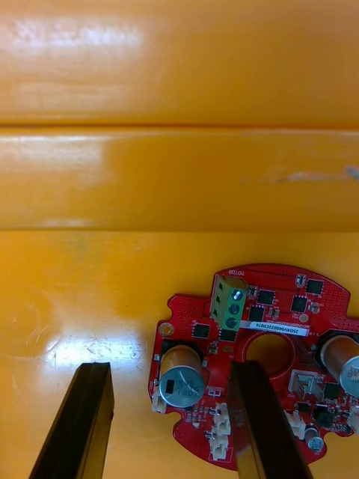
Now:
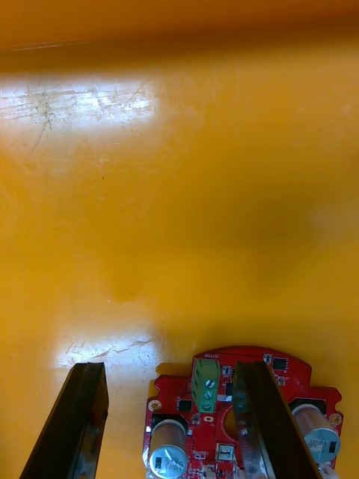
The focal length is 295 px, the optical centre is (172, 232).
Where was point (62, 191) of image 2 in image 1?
[87, 311]
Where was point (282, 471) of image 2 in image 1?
on the gripper
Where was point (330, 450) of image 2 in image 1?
out of view
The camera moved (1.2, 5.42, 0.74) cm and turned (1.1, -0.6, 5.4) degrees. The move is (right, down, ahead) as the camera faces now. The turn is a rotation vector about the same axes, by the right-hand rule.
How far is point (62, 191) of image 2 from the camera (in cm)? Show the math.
Match in image 1: (87, 311)
Lens distortion: small
Corrected for the turn = (87, 311) rotated by (-1.1, 0.6, -5.4) degrees = (98, 324)
Parallax in y = 324 - 191 = 133 px
Pixels from centre = 324 - 232 = 92 px
Depth = (focal length × move down - pixels from centre × move ahead) / parallax = (295 × 5.42 - 92 × 0.74) / 133 = (1598.9 - 68.08) / 133 = 1530.82 / 133 = 11.5 cm
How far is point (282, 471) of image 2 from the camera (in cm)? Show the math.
Match in image 1: it moves with the camera, so can't triangulate
Estimated depth ≈ 6.3 cm
